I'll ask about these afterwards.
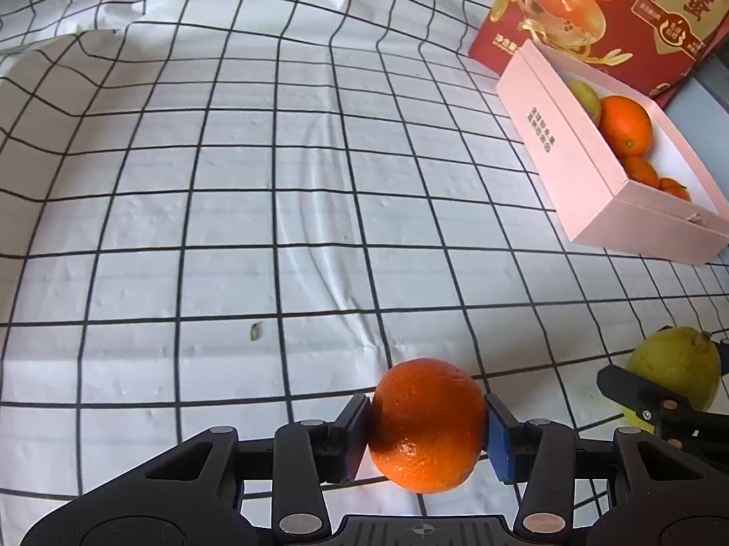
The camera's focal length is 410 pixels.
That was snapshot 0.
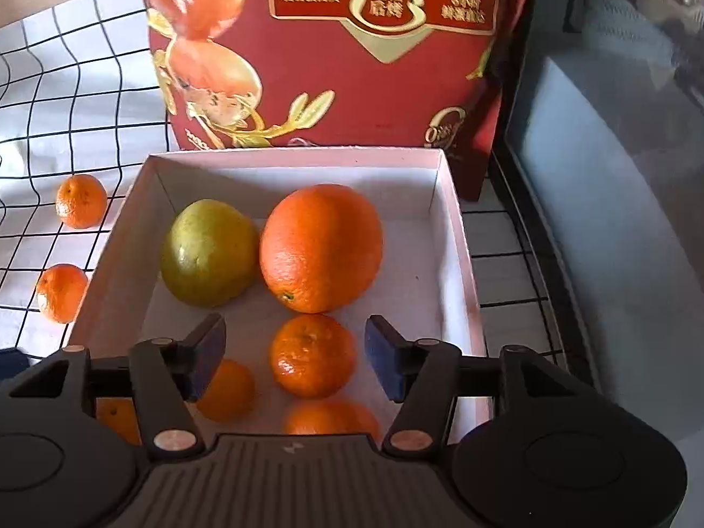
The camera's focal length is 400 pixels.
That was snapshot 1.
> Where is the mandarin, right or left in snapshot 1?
left
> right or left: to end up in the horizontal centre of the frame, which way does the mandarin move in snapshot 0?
left
